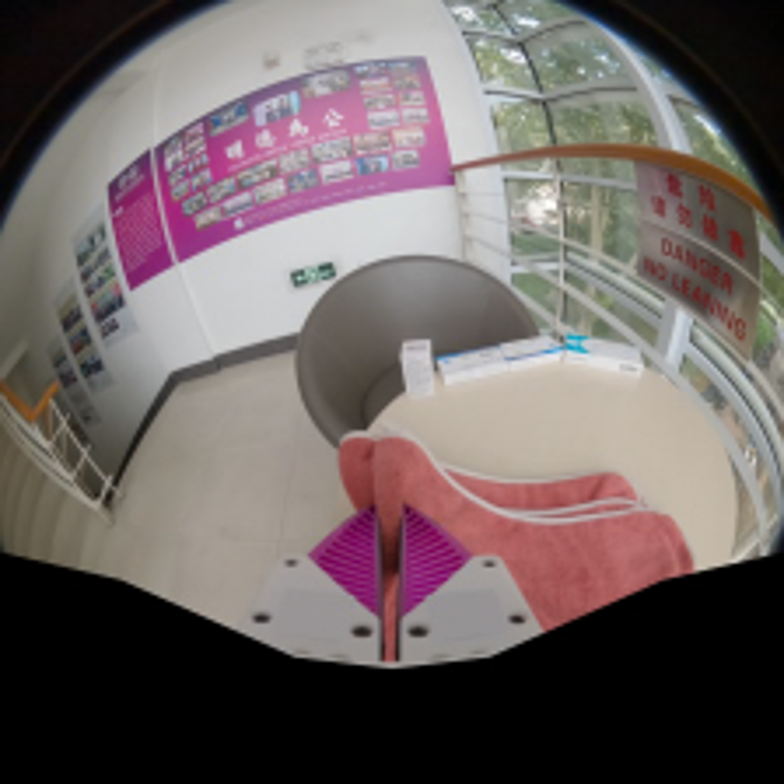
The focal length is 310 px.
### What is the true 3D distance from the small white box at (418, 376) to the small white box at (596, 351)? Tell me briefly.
Close to 32.4 cm.

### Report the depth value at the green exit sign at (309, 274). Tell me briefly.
Around 212.9 cm.

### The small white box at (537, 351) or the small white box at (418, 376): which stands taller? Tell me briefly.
The small white box at (418, 376) is taller.

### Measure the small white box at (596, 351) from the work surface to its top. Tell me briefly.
It's 2.4 cm tall.

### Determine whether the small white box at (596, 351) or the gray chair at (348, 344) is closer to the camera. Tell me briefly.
The small white box is the nearer one.

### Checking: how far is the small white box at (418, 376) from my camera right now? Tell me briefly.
Estimated at 46.2 cm.

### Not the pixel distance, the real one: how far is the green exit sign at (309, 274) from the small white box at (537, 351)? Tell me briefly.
It's about 202.6 cm.

